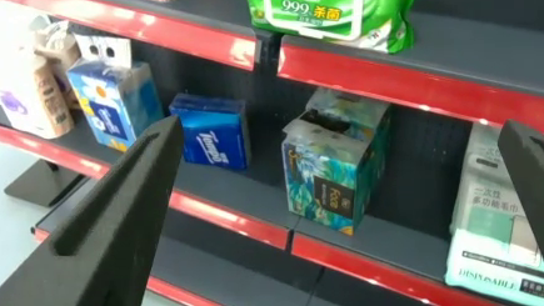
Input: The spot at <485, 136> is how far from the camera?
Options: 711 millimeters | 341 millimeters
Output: 711 millimeters
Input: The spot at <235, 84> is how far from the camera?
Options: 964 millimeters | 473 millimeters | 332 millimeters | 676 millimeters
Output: 964 millimeters
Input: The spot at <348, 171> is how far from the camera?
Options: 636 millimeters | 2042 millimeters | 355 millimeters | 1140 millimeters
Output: 636 millimeters
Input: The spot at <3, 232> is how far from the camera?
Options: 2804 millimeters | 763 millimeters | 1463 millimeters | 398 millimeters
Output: 1463 millimeters
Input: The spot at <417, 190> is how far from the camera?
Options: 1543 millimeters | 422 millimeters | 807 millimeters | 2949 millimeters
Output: 807 millimeters
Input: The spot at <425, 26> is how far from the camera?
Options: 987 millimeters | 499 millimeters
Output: 499 millimeters
